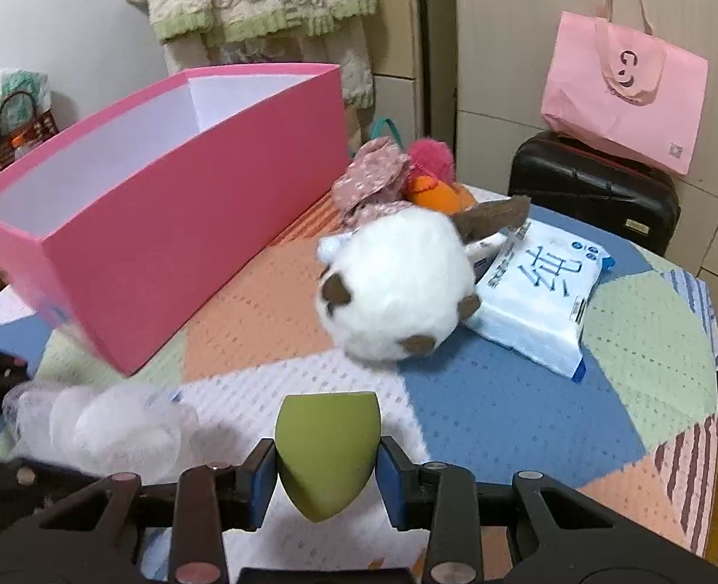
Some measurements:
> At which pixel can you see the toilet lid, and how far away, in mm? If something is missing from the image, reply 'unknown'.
unknown
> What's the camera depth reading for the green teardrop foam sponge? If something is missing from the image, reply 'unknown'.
120 mm
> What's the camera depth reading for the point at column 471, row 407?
209 mm
